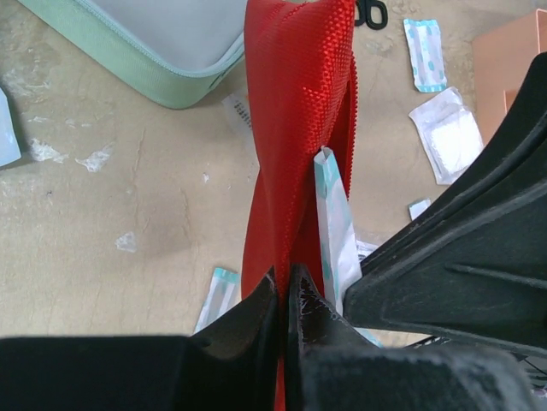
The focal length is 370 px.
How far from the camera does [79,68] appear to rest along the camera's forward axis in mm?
301

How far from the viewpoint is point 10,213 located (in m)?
0.284

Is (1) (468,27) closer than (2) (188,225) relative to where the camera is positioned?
No

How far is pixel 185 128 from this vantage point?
331mm

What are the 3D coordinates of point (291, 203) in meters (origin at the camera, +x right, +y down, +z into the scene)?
(0.006, -0.001, 0.111)

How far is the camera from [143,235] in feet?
1.042

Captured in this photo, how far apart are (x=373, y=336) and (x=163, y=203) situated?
274mm

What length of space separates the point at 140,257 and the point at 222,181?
0.095 metres

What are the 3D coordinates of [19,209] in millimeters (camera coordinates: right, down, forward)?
(-185, 3, 286)

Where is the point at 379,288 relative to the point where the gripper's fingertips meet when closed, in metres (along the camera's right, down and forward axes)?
(0.025, -0.001, -0.038)

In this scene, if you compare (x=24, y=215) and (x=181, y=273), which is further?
(x=181, y=273)

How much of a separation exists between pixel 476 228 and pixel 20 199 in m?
0.305

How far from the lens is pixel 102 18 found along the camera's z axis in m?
0.231

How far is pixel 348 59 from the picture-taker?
0.099 meters

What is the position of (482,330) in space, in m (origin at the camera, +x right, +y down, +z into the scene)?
(0.069, 0.041, 0.115)

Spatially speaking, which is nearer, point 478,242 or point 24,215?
point 478,242

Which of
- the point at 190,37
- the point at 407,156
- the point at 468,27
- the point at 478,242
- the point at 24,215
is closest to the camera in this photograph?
the point at 478,242

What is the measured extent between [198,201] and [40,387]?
306mm

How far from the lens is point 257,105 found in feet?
0.458

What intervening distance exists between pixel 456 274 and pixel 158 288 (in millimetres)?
266

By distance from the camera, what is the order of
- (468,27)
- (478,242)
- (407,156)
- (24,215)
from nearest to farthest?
(478,242)
(24,215)
(407,156)
(468,27)

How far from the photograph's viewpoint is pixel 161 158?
0.324 m

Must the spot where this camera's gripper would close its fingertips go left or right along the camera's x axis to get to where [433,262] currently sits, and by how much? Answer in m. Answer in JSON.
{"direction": "right", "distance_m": 0.043}

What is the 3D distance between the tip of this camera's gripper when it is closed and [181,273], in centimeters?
20.4

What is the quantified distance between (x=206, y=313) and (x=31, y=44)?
251 mm

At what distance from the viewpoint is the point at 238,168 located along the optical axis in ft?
1.147

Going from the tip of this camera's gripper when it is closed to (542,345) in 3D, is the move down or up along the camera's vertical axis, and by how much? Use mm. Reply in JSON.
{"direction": "down", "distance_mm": 19}
